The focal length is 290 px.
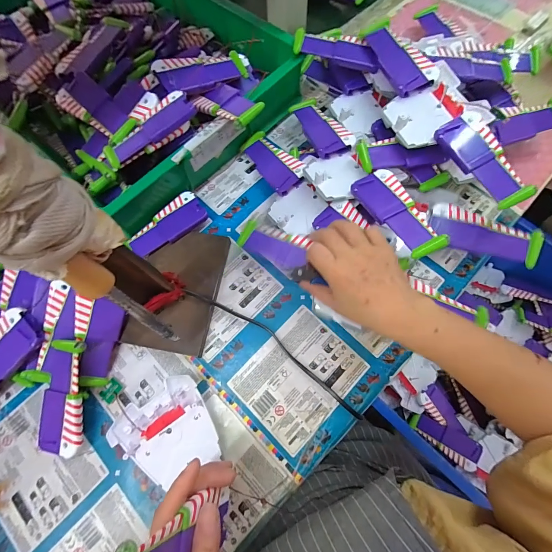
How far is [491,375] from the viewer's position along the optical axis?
0.27 m

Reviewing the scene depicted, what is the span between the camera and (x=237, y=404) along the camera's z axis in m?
0.34

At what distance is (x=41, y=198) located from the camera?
0.439ft

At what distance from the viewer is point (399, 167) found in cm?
36.6

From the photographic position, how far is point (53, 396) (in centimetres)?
32.2

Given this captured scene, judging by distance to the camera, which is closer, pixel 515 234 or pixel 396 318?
pixel 396 318

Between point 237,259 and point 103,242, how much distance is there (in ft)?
0.73

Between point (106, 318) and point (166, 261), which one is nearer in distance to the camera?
point (106, 318)

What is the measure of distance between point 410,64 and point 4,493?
677 millimetres

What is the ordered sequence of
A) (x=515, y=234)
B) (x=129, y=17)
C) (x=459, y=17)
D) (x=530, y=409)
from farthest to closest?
(x=459, y=17), (x=129, y=17), (x=515, y=234), (x=530, y=409)

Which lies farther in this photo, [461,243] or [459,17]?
[459,17]

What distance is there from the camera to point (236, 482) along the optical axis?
311mm

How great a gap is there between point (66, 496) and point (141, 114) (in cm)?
44.4

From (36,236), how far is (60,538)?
1.157 ft

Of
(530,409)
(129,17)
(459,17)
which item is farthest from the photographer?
(459,17)

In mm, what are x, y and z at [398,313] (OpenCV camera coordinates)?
(118, 36, 277)

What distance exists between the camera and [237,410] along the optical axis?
0.34 metres

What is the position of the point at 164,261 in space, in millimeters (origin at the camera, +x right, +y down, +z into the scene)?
(-146, -18, 380)

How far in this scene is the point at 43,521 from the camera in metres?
0.30

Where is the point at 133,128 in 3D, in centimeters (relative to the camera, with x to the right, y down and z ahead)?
(-17.6, -18.2, 35.6)

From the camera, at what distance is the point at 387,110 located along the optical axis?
0.36 meters

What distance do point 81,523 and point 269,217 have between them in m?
0.40

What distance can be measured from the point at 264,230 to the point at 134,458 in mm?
290
